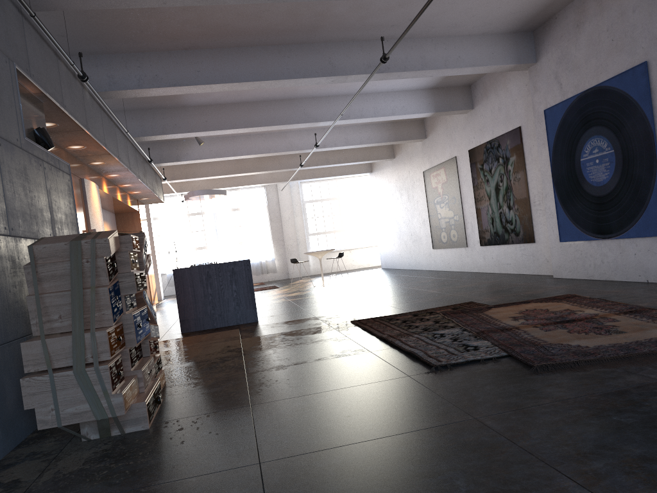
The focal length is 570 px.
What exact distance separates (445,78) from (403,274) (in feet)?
19.4

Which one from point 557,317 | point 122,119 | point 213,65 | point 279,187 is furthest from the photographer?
point 279,187

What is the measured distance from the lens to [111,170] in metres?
9.39

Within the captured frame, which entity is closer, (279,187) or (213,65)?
(213,65)

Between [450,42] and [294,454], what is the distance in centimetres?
760

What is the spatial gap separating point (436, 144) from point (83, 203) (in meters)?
8.70

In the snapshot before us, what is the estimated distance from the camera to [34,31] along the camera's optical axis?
16.8 feet

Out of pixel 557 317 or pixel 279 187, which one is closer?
pixel 557 317

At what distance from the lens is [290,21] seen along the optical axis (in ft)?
24.4

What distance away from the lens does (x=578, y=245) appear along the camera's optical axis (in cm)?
864

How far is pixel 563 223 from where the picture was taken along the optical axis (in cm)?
891

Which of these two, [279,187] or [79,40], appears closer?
[79,40]

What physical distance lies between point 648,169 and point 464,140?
231 inches

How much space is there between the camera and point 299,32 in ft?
25.7

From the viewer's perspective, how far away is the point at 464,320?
598cm

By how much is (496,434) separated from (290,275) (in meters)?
20.0

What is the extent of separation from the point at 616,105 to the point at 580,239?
2056mm

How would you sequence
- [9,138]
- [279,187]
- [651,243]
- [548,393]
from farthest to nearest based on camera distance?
[279,187] → [651,243] → [9,138] → [548,393]

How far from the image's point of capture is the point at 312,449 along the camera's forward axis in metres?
2.77

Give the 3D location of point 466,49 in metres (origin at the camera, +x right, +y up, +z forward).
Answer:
(1.76, 3.24, 8.81)

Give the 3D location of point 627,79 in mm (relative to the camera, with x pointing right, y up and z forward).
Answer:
(3458, 2255, 7161)

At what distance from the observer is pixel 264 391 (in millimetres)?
4084

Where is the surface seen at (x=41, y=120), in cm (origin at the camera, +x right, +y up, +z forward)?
(-293, 130, 534)
